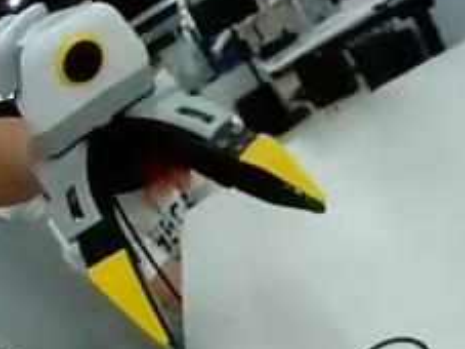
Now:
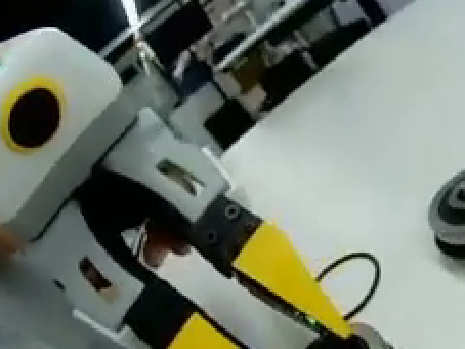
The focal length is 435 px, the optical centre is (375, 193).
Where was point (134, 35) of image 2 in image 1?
[178, 3]
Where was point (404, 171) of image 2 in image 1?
[463, 254]
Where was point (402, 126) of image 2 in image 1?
[462, 195]
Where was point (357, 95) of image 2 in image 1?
[412, 139]
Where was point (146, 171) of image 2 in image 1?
moved
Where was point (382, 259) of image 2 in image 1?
out of view
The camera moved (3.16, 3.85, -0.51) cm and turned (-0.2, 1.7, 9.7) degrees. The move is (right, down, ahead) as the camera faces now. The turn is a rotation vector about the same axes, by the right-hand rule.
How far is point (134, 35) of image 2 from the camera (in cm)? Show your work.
In image 1: (178, 3)
Lens distortion: too large to triangulate
Depth ≈ 366.0 cm
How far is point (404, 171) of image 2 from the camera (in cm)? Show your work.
In image 1: (463, 254)
Lens distortion: small
With the camera's turn undone = (463, 254) rotated by (0.2, -1.7, -9.7) degrees = (458, 238)
Shift in y = 238 − 171 = 67 px
Pixels from centre = 238 − 193 = 45 px
Depth = (focal length × move down − pixels from centre × move ahead) / shift = (435 × 3.85 − 45 × (-0.51)) / 67 = (1674.75 − (-22.95)) / 67 = 1697.7 / 67 = 25.3 cm
